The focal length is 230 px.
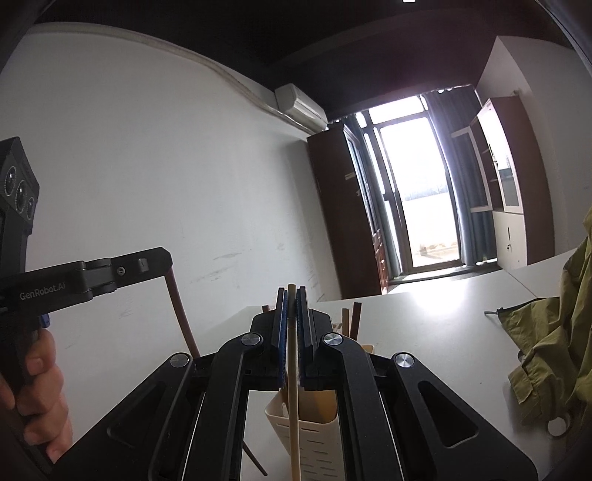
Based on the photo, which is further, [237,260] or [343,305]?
[237,260]

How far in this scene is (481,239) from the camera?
2.260 m

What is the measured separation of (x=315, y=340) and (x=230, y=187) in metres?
1.295

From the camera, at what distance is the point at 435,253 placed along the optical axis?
9.456 feet

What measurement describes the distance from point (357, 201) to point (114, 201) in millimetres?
2013

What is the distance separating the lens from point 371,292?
2.297 meters

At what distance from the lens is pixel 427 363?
1.178ft

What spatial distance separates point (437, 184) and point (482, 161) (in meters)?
0.820

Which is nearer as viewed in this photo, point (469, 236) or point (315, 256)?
point (315, 256)

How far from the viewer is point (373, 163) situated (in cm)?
303.0

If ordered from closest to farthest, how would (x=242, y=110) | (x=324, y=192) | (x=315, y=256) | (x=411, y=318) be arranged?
(x=411, y=318) < (x=242, y=110) < (x=315, y=256) < (x=324, y=192)

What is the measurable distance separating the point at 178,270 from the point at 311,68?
259.2 centimetres

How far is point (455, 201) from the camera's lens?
98.14 inches

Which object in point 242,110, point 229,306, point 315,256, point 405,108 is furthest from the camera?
point 405,108

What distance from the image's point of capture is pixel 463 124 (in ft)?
6.946

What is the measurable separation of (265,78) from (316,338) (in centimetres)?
243.7

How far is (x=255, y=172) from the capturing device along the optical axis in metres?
1.497

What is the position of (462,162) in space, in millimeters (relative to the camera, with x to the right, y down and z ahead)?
(2174, -1045, 2246)

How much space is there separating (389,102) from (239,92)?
2162mm

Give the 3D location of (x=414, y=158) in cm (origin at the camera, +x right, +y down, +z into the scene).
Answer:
(170.4, -120.6, 278.5)

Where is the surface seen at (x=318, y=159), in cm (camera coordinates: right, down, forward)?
(23.7, -86.9, 228.0)

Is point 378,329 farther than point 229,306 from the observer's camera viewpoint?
No

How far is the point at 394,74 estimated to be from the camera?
2103 mm
